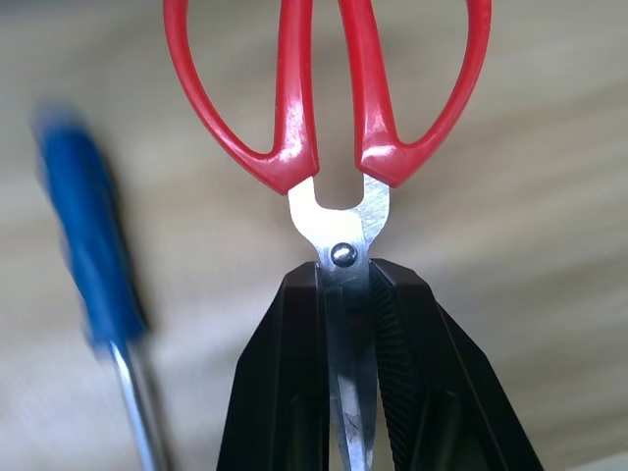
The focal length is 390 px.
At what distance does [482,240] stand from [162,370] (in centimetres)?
12.5

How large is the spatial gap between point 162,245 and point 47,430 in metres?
0.071

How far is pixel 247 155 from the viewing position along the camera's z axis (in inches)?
3.47

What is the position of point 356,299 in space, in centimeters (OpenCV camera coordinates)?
(1.0, 1.5, 9.2)

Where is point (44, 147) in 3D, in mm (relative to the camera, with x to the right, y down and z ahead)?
(-94, -31, 135)

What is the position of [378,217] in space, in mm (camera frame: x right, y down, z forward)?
(15, -5, 91)

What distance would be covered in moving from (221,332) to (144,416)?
0.118ft

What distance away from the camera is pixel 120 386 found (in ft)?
0.424

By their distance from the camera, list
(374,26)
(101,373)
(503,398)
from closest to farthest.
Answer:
(503,398) < (374,26) < (101,373)

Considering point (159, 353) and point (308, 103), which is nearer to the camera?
point (308, 103)

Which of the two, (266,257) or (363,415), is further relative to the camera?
(266,257)

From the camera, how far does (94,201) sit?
0.437 feet

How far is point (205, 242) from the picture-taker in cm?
14.3

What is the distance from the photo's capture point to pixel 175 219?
145mm

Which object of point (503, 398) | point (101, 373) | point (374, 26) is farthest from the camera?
point (101, 373)

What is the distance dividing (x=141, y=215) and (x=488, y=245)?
131 mm

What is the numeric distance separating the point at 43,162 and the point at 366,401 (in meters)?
0.132

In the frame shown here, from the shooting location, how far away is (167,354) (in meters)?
0.133

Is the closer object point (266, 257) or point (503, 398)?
point (503, 398)

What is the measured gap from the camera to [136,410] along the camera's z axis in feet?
0.413

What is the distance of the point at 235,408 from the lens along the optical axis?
6.1 centimetres

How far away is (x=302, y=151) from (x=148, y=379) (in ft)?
0.317

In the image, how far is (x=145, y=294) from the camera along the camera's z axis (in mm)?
138
